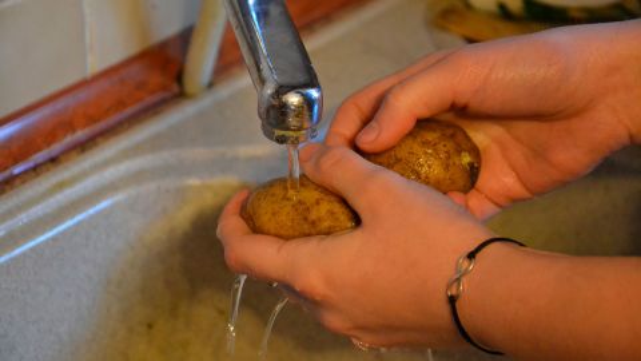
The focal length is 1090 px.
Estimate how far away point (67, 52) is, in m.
0.775
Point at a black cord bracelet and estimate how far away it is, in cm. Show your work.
Pixel: (458, 286)
Endpoints: (461, 336), (481, 242)
Size in the image = √((481 - 461)² + (336 - 242)²) = 96 px
Actual size ≈ 5.3 cm
Depth = focal length × actual size / size in the image = 1090 × 5.3 / 96 = 60.2 cm
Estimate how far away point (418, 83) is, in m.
0.712
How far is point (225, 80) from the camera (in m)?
0.868
